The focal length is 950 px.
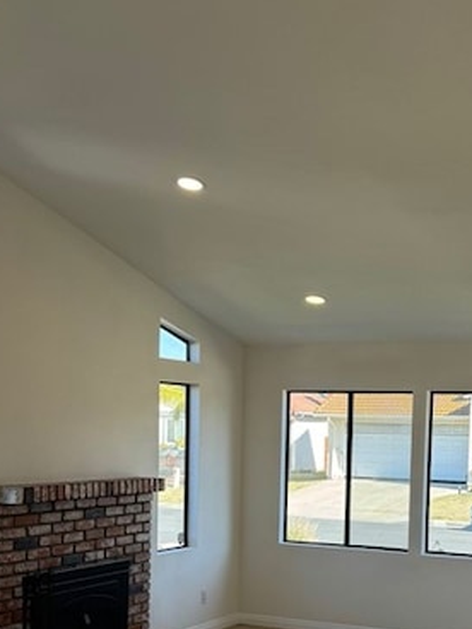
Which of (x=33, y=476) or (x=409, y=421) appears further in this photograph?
(x=409, y=421)

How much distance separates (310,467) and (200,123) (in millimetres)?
3844

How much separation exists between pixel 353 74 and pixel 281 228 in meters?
1.81

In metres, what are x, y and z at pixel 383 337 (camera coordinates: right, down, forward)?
(1.15, 0.18, 7.41)

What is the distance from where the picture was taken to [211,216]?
19.2 feet

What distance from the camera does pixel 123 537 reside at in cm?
635

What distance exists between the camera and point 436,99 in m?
4.17

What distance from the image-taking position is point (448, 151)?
4.59 m

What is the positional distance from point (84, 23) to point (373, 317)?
3.48 metres

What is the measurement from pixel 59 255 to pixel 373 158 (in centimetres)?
228

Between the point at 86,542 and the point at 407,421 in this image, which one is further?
the point at 407,421

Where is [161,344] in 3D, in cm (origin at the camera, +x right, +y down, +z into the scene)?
(-54, 24, 720)

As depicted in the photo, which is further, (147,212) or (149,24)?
(147,212)

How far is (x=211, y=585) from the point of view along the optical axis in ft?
24.8

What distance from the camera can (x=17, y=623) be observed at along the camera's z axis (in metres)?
5.50

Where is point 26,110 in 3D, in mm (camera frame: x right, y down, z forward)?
(-1004, -965, 5014)

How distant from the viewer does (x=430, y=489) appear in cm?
724

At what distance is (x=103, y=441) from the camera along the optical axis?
6.42m

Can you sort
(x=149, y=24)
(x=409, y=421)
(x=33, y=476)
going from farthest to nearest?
(x=409, y=421), (x=33, y=476), (x=149, y=24)

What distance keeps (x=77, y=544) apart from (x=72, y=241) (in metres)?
1.91

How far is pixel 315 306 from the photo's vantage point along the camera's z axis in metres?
7.05

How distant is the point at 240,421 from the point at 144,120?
3724 mm

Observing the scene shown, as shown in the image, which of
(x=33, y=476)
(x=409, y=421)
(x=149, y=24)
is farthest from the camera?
(x=409, y=421)
